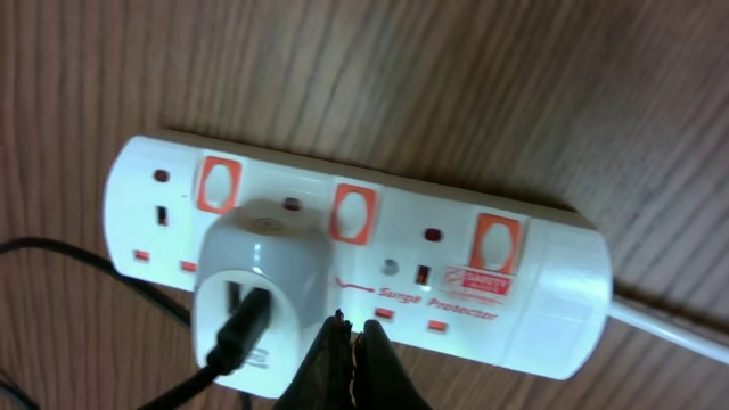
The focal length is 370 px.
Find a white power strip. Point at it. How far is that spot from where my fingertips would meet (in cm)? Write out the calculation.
Where the fingertips would meet: at (360, 338), depth: about 9.5 cm
White power strip: at (474, 268), depth: about 13.8 cm
Ahead = object depth - fingertip depth = 13.8 - 9.5 = 4.3 cm
Right of the fingertips: about 4.3 cm
Down from the fingertips: about -1.0 cm
Total distance = sqrt(ahead^2 + right^2 + down^2) = sqrt(4.3^2 + 4.3^2 + (-1.0)^2) = 6.2 cm
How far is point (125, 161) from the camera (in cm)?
14.8
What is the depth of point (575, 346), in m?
0.144
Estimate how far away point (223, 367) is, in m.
0.096
